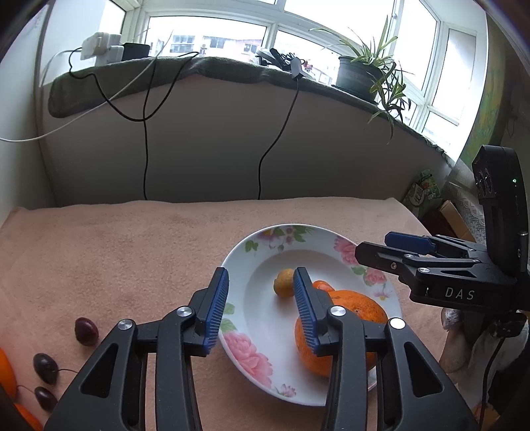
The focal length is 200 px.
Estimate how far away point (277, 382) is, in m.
0.102
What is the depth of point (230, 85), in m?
0.291
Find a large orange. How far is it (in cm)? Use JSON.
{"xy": [367, 309], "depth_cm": 11.9}
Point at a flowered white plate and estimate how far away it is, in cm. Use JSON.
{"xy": [256, 334], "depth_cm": 14.1}
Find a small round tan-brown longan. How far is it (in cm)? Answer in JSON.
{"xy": [284, 289], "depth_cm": 17.1}
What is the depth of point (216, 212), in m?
0.258
